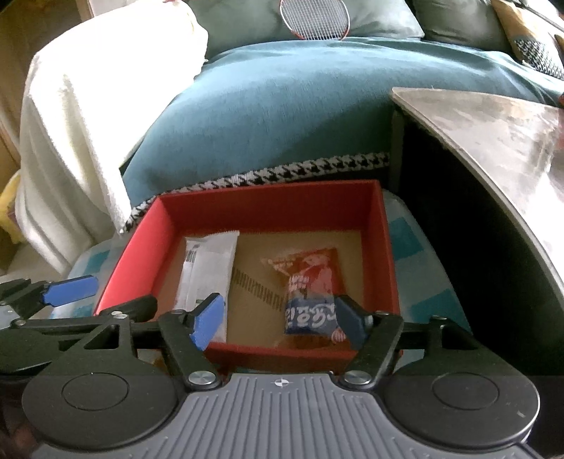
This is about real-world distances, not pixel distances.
Q1. Calculate the distance from point [212, 148] to point [289, 323]. A rough figure will do.
A1. 210 millimetres

Q2. Tell me the distance from the viewpoint to point [212, 148]. A rough figure will do.
A2. 287 millimetres

Q3. the depth at point [163, 379]? A rough figure will do.
A3. 52 millimetres

Q4. So how far away from us is point [289, 323] in this picture? A rough figure will do.
A4. 220 millimetres

Q5. Depth estimate for point [253, 16], please. A rough figure will do.
A5. 549 millimetres

Q6. Depth of point [234, 132] from the viewer? A rough figure will do.
A6. 282 millimetres

Q7. Report the depth value at point [191, 246]. A rough figure will do.
A7. 305 millimetres

Q8. Point [253, 16] to point [380, 113], how far? A rough figure will do.
A8. 590 millimetres

